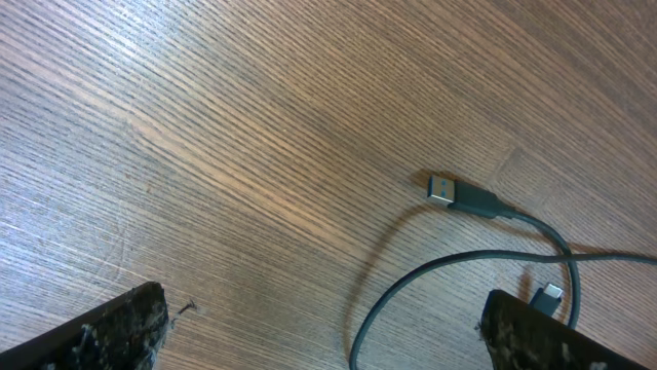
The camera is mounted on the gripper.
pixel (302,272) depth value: 17.4cm
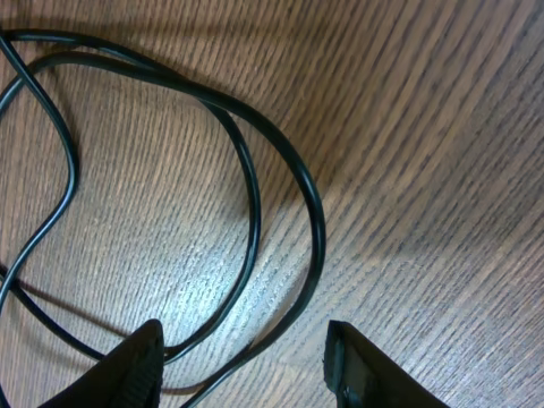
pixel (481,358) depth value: 12.3cm
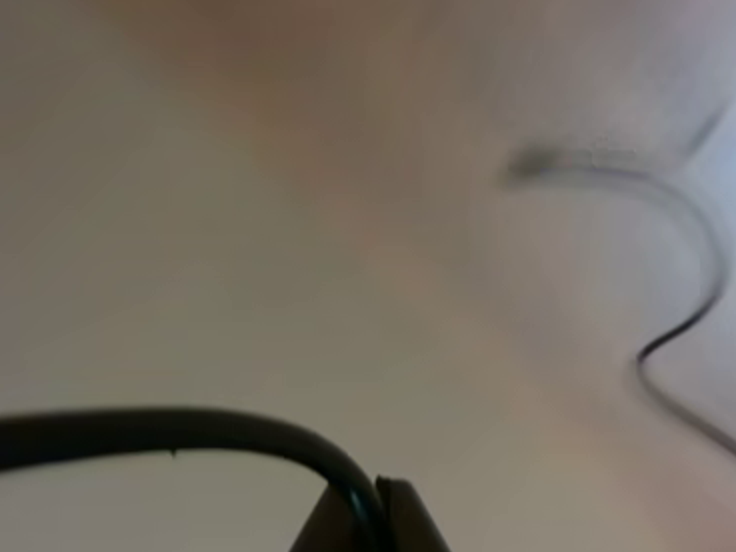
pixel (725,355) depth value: 43.2cm
